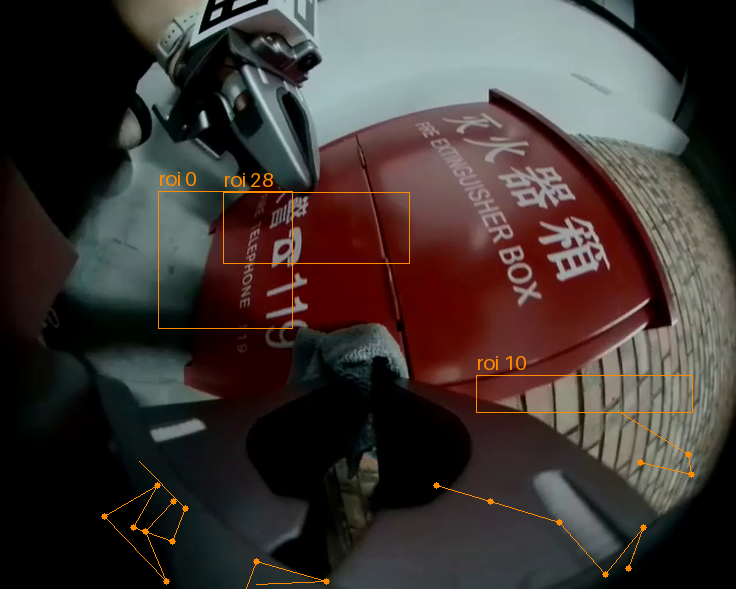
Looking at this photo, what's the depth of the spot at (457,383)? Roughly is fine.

Roughly 9 centimeters.

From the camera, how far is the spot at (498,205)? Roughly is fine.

Around 11 centimeters.

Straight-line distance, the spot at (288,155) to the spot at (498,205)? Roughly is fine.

I'd say 16 centimeters.

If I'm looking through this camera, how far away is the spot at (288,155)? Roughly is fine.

Close to 10 centimeters.

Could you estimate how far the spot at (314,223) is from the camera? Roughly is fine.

Maybe 17 centimeters.

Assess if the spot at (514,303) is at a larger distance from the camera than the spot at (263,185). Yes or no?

No

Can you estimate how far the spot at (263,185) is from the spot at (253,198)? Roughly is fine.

Approximately 3 centimeters.

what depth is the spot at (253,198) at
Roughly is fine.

Roughly 24 centimeters.

